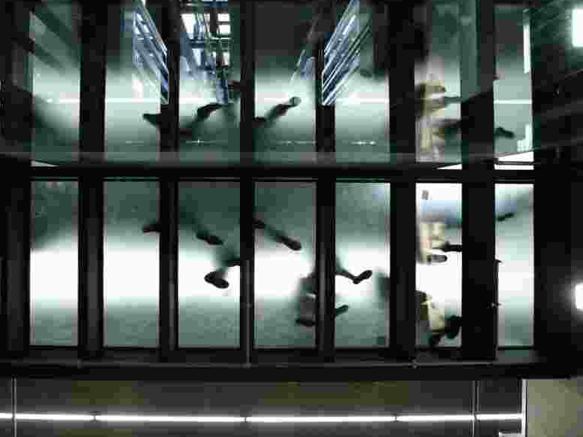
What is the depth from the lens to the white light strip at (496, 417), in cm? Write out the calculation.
Edges: (476, 417), (522, 417)
Real size parallel to the image plane ≈ 40.7 cm
Size in pixels = 522 − 476 = 46 px
Focal length ≈ 390 px
Distance = focal length × real size / size in pixels = 390 × 40.7 / 46 = 345.1 cm
